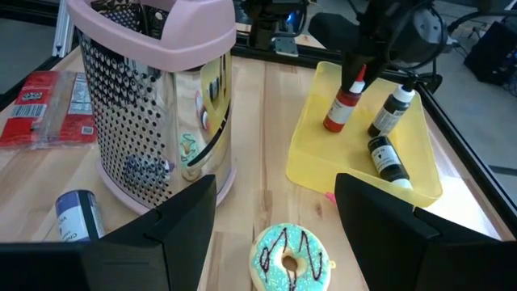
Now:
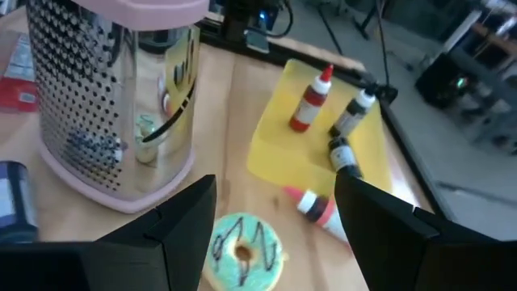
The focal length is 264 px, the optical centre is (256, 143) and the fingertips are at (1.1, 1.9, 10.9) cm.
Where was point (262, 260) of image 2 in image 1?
[309, 269]
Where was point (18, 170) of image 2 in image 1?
[88, 198]
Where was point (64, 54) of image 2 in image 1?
[116, 88]
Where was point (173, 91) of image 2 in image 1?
[210, 108]
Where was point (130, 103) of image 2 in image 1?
[173, 126]
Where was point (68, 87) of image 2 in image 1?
[122, 116]
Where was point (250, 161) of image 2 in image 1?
[289, 169]
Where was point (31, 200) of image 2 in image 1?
[100, 222]
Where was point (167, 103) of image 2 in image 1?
[206, 120]
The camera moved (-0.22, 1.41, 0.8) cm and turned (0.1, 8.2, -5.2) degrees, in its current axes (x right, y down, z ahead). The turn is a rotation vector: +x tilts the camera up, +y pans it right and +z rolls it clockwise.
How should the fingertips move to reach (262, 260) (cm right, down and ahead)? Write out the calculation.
Same point in image 1: (309, 269)
Lens distortion: small, but the parallax is too slight for a reliable depth
Depth by eye: about 24.7 cm
Right of the camera = (x - centre x) * depth / focal length = (262 - 256) * 24.7 / 264 = 0.6 cm
Down from the camera = (y - centre y) * depth / focal length = (260 - 143) * 24.7 / 264 = 10.9 cm
Offset = (right, down, depth) - fingertips = (0.6, 10.9, 24.7) - (1.1, 1.9, 10.9) = (-0.5, 9.0, 13.8) cm
Between the fingers? no
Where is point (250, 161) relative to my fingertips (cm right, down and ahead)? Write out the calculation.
Same point in image 1: (289, 169)
Lens distortion: small
With the camera's turn undone = (289, 169) rotated by (-0.1, -8.2, 5.2) degrees = (249, 170)
Disparity in y = 170 - 161 = 9 px, too small to triangulate
Depth by eye: about 34.6 cm
Right of the camera = (x - centre x) * depth / focal length = (250 - 256) * 34.6 / 264 = -0.8 cm
Down from the camera = (y - centre y) * depth / focal length = (161 - 143) * 34.6 / 264 = 2.4 cm
Offset = (right, down, depth) - fingertips = (-0.8, 2.4, 34.6) - (1.1, 1.9, 10.9) = (-1.9, 0.5, 23.7) cm
Between the fingers? no
